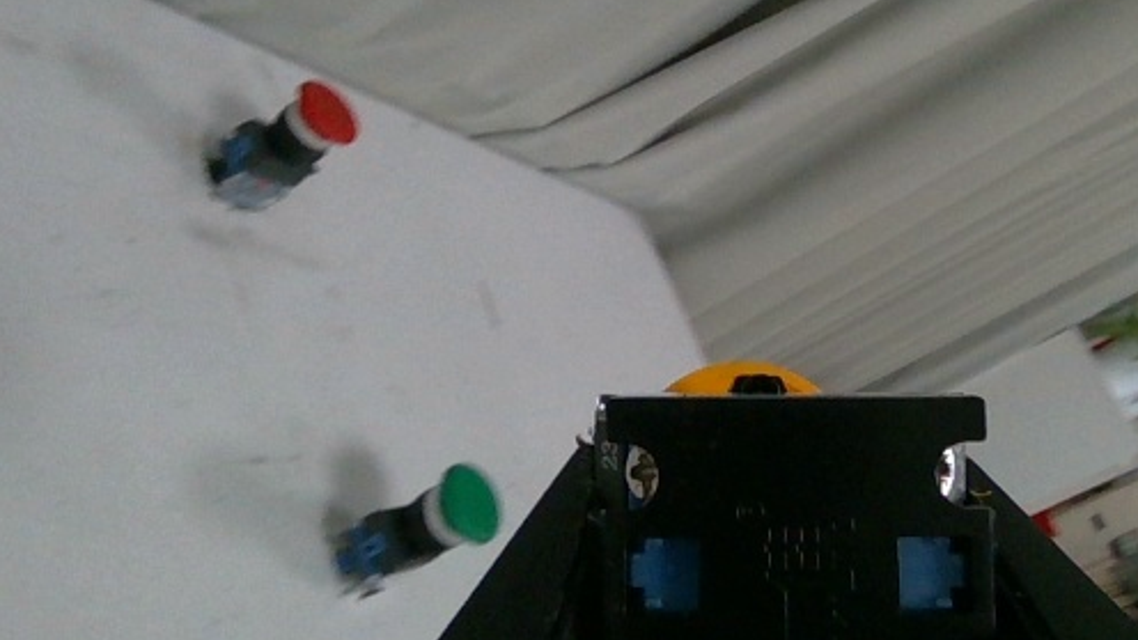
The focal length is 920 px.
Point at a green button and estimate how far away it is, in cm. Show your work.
Location: (466, 496)
Edges: (470, 466), (470, 540)
Span in pixels = 540 - 466 = 74 px
Physical span ≈ 3.2 cm
Depth = focal length × physical span / span in pixels = 920 × 3.2 / 74 = 39.8 cm
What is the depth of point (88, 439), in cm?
34.7
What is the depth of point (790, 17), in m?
0.713
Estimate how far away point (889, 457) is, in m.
0.077
